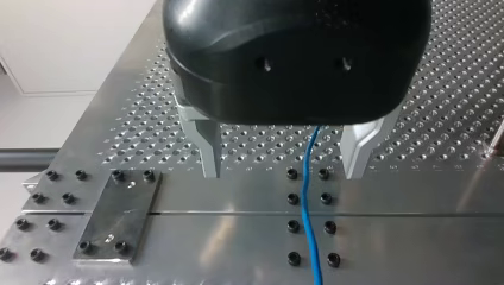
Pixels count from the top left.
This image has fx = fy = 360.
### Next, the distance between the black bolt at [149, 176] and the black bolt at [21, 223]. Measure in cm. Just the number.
11.6

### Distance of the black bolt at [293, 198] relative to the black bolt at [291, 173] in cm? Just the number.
2.9

